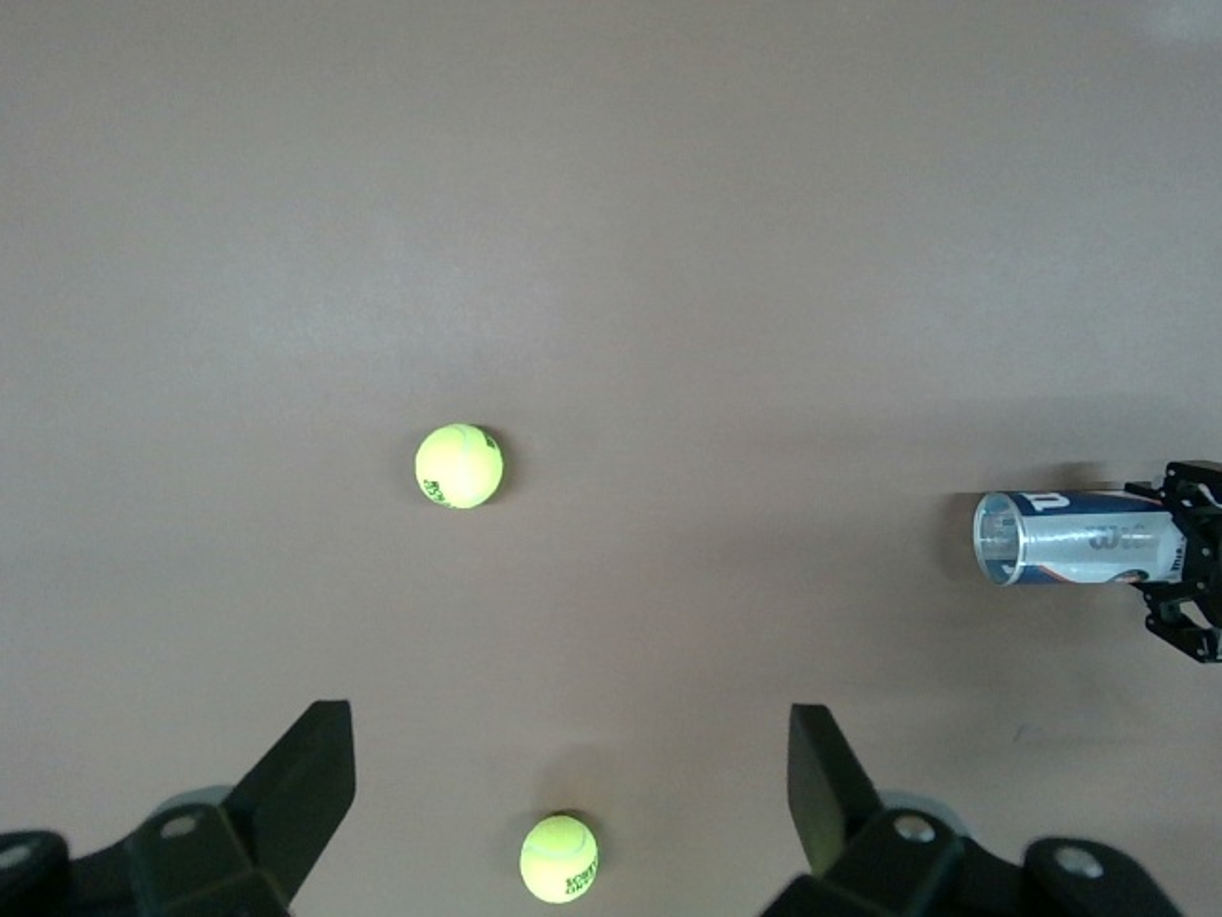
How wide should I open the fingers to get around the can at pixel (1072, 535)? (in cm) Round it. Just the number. 7
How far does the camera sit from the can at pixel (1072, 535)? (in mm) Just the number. 539
